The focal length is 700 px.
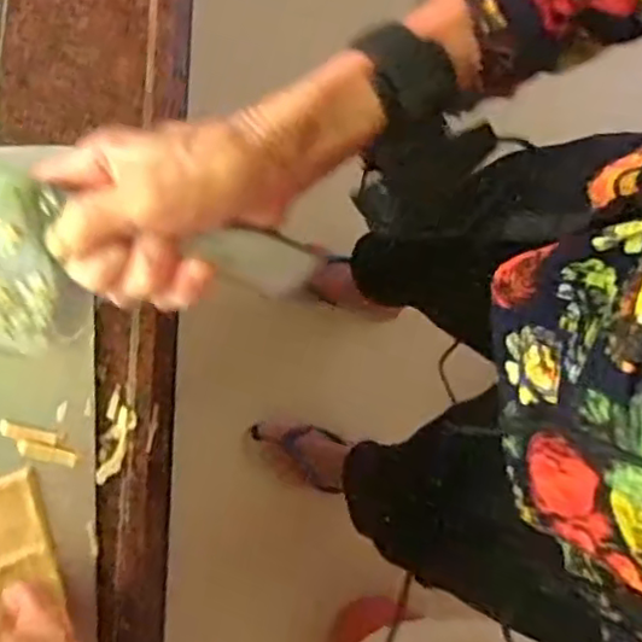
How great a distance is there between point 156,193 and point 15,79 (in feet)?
0.641

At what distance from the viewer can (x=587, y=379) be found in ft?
1.404

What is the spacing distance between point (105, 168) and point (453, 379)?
70.9 centimetres

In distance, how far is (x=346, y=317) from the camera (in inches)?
48.65

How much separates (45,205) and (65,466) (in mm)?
166

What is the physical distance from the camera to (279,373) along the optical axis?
1.238 metres

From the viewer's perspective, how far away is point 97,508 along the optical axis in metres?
0.406

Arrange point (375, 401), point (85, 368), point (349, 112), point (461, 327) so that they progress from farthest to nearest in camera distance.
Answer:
point (375, 401)
point (461, 327)
point (85, 368)
point (349, 112)

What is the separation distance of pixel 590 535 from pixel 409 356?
0.805 metres

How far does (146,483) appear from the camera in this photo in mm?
413

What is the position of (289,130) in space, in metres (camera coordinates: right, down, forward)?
(-0.015, -0.083, 0.298)

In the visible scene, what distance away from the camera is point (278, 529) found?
1542 millimetres

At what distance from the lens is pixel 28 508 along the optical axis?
38.6 centimetres

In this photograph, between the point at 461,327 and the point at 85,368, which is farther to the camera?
the point at 461,327

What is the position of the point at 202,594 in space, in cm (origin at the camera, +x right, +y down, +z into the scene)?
(-25.1, 51.2, 145.9)

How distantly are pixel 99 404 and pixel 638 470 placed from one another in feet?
0.894

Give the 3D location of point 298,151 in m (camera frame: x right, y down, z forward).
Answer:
(-0.011, -0.075, 0.306)

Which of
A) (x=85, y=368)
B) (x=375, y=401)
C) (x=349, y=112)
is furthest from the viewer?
(x=375, y=401)

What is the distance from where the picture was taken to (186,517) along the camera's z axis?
1.484 meters

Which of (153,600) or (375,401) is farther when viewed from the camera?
(375,401)

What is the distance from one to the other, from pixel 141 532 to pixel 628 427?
0.840 ft

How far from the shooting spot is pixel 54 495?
1.328 feet
